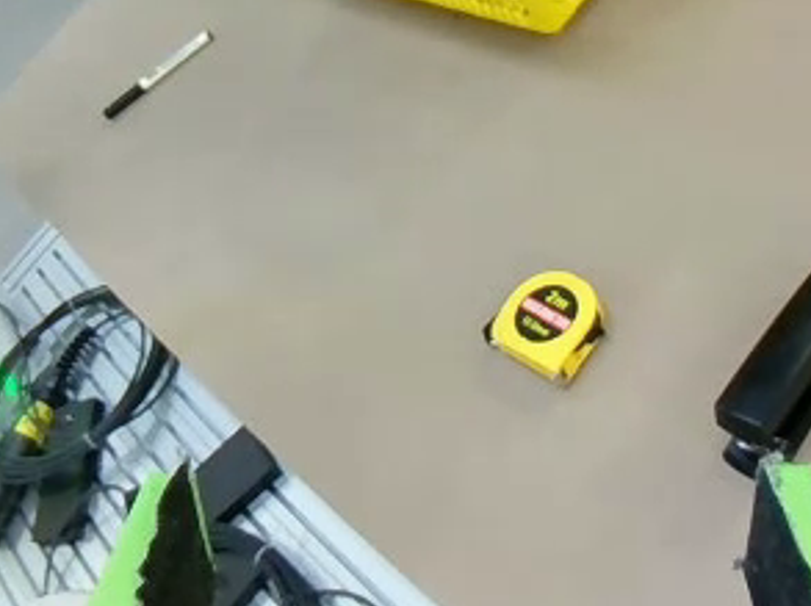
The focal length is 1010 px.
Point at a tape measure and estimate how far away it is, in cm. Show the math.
Location: (549, 325)
Endpoints: (523, 361), (581, 279)
Size in pixels = sqrt((581 - 523)**2 + (361 - 279)**2) = 100 px
Real size ~ 5.8 cm
Depth = focal length * real size / size in pixels = 1010 * 5.8 / 100 = 58.6 cm
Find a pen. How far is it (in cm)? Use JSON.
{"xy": [197, 42], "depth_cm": 98.7}
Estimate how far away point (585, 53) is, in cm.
72.2
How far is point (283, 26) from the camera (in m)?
0.934
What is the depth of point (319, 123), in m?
0.816
